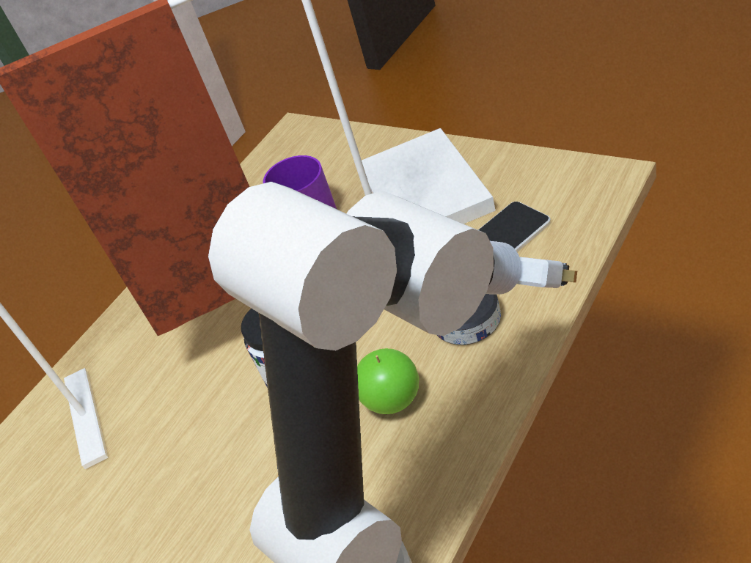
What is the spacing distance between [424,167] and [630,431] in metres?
0.889

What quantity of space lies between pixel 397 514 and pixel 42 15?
332.3cm

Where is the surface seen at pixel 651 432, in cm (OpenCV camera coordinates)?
(57.9, 31.6, 182.7)

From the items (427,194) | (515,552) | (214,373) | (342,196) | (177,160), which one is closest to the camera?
(177,160)

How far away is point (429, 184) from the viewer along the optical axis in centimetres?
122.8

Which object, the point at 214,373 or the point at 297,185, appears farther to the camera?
the point at 297,185

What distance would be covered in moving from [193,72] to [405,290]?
367 mm

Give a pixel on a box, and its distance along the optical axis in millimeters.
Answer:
[430, 177], 1237 millimeters

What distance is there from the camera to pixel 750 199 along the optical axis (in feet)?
7.316

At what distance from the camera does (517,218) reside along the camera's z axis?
1.162 m

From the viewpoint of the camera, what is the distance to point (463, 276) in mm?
703

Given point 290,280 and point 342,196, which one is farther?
point 342,196

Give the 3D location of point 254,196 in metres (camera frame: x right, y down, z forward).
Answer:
(-0.087, -0.061, 0.624)

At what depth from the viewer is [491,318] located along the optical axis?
3.354 feet

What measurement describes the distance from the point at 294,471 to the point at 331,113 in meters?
2.408

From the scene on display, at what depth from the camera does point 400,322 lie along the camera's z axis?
3.577 ft

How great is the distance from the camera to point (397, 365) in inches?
37.71

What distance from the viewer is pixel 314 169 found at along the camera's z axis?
1.250m
